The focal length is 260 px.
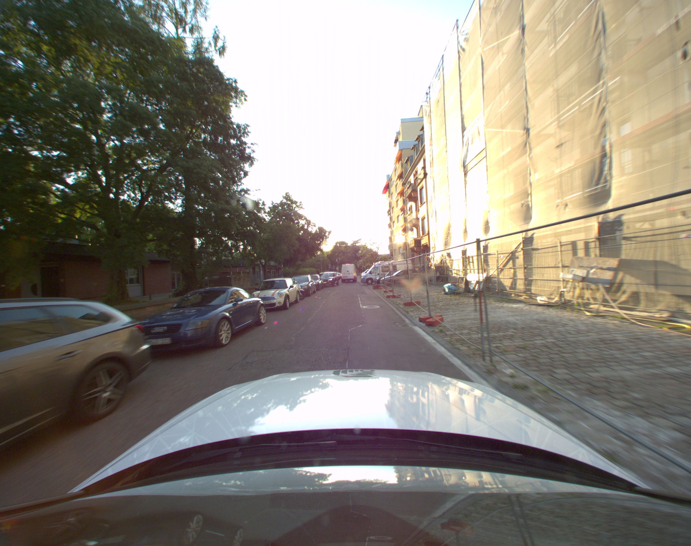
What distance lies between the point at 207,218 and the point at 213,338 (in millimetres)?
7504

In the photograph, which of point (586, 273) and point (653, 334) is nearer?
point (653, 334)

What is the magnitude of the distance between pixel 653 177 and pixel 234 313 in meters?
12.0

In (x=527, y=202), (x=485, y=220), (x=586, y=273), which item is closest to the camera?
(x=586, y=273)

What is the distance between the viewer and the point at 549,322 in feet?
20.6

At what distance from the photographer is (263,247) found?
23254 mm

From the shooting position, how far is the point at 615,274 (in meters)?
8.45

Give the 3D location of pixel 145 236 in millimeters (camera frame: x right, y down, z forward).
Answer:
(-8728, -1475, 11037)

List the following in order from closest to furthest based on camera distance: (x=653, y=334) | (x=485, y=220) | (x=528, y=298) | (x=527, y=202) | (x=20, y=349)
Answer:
(x=20, y=349)
(x=653, y=334)
(x=528, y=298)
(x=527, y=202)
(x=485, y=220)

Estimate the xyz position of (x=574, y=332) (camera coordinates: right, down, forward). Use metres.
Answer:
(4.58, 1.23, 5.29)

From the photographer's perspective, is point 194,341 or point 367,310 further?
point 367,310

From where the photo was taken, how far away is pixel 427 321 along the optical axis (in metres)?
7.08

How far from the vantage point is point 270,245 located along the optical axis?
23076 mm

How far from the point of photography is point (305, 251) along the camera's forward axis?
3745cm

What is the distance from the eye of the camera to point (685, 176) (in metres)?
6.59

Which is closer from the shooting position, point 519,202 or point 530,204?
point 530,204

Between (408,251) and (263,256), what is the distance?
75.5ft

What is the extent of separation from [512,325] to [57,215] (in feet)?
51.6

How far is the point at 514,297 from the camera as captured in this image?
33.3 ft

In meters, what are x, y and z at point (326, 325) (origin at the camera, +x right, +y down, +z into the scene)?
(-0.69, 1.57, 7.57)

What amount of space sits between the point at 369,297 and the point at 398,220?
32.9 m

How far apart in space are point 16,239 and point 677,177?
22.4 metres

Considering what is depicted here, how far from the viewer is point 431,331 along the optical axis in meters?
6.39
